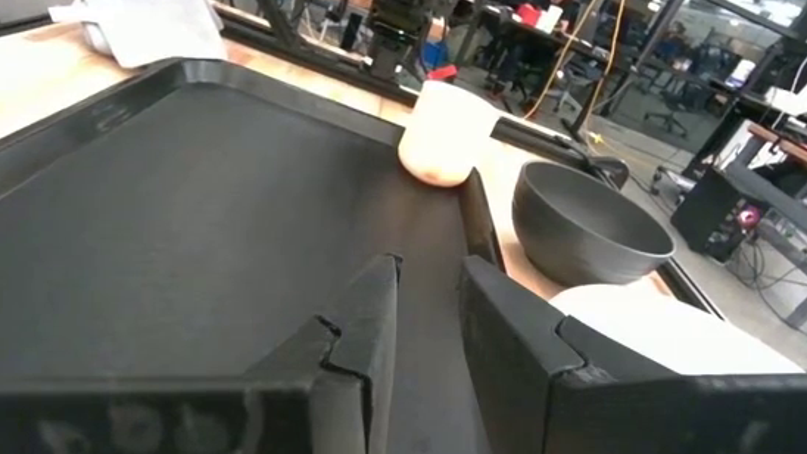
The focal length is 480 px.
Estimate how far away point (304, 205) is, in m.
0.401
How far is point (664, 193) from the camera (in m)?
4.165
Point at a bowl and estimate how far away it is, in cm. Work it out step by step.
Location: (592, 239)
Edge pixels: (513, 199), (653, 269)
Size in pixels = sqrt((653 - 513)^2 + (269 - 199)^2) = 157 px
True size ≈ 12.8 cm
Depth = focal length * true size / size in pixels = 480 * 12.8 / 157 = 39.1 cm
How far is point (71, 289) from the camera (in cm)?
24.9
